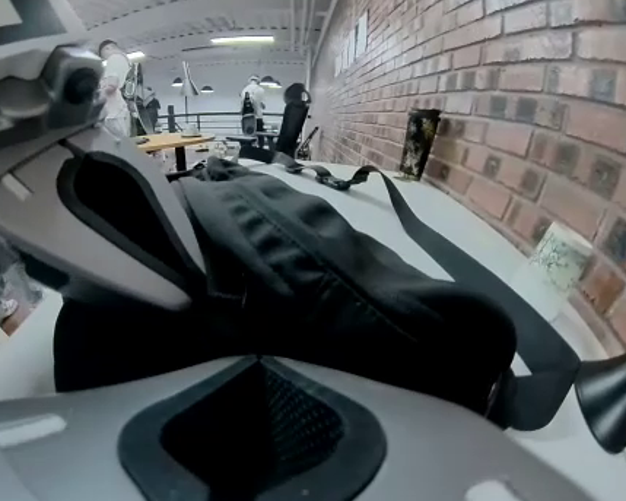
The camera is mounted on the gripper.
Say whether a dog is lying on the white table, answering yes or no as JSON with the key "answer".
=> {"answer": "no"}
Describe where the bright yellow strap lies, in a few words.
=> The strap is black, not yellow.
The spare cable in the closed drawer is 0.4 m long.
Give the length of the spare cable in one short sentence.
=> The spare cable is 0.4 m long.
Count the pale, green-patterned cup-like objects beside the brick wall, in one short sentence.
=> There is one pale, green-patterned cup-like object beside the wall.
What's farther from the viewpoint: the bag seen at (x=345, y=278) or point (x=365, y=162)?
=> Point (x=365, y=162), by depth.
